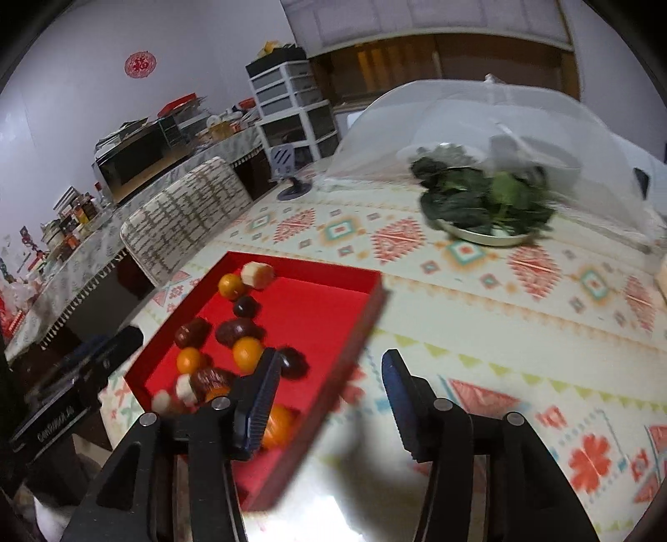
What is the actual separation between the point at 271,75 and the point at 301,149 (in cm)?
51.5

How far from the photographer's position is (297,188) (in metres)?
0.546

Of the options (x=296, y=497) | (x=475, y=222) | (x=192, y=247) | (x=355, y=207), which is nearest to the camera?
(x=296, y=497)

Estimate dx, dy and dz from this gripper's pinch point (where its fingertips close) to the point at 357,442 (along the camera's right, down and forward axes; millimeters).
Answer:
(20, 80, 38)

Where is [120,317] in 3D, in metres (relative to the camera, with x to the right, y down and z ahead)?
(-1.342, 0.190, 1.238)

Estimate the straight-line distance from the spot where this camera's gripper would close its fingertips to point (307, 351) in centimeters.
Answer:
11.2

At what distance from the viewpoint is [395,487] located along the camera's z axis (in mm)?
134

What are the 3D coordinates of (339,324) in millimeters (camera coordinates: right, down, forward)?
(10, 36, 250)

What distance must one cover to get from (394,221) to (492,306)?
0.194m

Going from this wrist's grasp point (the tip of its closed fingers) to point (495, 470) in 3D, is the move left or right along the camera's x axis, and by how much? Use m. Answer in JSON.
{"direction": "right", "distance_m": 0.049}

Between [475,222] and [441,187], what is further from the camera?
[441,187]

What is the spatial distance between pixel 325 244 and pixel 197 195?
1.660 ft

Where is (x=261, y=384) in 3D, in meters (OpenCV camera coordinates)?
(-0.025, 0.036, 0.090)

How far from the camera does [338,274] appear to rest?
0.269 m

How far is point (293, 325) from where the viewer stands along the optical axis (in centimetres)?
26.4

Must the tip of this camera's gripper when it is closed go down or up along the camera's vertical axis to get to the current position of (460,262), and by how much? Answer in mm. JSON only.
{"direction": "up", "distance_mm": 65}

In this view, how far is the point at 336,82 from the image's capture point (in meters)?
1.277

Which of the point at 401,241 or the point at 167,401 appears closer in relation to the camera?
the point at 167,401

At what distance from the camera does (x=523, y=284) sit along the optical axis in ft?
0.717

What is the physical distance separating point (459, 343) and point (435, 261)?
4.40 inches

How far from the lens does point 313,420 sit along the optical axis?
0.170 meters

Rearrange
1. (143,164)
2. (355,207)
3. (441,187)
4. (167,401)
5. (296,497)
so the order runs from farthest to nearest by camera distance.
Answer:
(143,164), (355,207), (441,187), (167,401), (296,497)

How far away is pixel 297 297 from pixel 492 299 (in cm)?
21.2

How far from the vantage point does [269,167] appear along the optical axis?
154.8cm

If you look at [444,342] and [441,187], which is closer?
[444,342]

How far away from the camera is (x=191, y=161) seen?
43.10 inches

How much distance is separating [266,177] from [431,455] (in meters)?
1.752
